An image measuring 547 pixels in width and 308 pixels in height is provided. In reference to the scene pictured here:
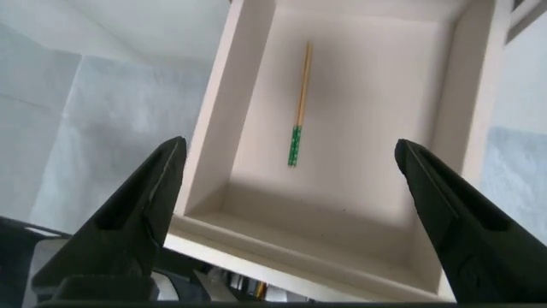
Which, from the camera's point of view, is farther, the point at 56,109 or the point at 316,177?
the point at 56,109

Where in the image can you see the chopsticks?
(299,107)

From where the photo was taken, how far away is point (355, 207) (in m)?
0.443

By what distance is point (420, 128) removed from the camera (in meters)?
0.418

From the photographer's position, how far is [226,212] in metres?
0.481

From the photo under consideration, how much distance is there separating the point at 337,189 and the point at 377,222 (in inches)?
3.09

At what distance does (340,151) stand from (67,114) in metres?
1.032

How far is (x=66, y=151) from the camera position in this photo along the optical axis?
1016 mm

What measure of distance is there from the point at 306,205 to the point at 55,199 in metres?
1.059

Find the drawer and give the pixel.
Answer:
(218, 127)

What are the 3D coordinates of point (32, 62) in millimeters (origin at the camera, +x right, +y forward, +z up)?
(-751, 862, 282)

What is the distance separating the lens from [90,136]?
98.2 cm

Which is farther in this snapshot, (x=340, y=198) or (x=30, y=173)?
(x=30, y=173)

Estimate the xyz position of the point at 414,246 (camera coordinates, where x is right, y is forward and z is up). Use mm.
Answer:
(211, 411, -139)

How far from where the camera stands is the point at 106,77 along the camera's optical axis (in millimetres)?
948

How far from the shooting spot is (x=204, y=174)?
40.4 centimetres

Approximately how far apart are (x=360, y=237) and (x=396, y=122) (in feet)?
0.614

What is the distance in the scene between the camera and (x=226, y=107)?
0.415 meters
